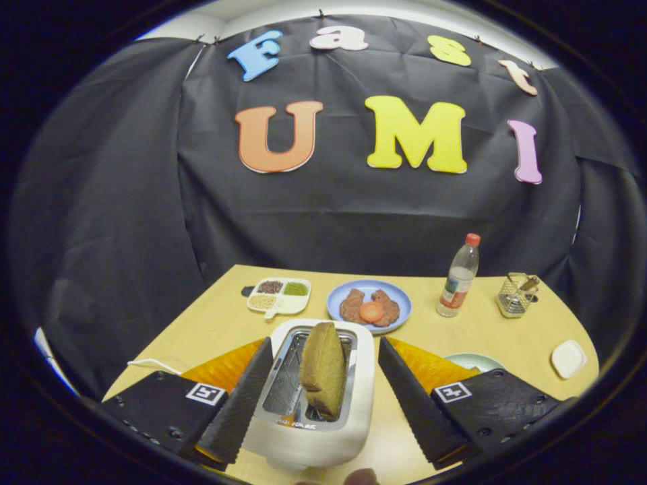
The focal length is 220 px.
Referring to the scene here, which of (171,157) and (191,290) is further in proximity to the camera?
(191,290)

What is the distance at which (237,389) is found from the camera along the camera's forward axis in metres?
0.07

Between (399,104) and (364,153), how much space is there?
0.27 m

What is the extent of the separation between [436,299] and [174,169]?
1016 mm

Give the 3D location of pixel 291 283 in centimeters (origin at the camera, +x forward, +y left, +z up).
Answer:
(60.7, 9.2, -13.3)

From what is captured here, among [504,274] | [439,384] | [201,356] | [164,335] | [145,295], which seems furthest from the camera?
[504,274]

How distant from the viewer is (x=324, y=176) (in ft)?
2.35

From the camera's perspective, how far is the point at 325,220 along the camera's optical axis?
766 mm

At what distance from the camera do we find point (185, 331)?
0.39 meters

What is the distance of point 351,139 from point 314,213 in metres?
0.33

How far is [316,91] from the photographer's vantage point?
60.6 centimetres

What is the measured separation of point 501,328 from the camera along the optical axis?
0.35 m

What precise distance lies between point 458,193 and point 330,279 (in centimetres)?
56.5

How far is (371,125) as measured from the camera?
2.065ft

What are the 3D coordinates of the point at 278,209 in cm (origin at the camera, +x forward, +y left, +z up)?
(76.7, 16.2, 13.8)

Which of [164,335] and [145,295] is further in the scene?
[145,295]

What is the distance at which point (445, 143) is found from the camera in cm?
59.7

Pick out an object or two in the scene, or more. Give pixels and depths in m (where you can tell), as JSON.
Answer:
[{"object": "blue plate", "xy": [338, 301], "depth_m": 0.525}, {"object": "white toaster", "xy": [355, 377]}, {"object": "small white dish", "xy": [567, 358]}, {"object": "plastic bottle", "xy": [458, 276], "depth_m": 0.408}, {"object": "wire basket", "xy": [515, 295]}, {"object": "pale green tray", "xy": [475, 362], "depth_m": 0.265}]
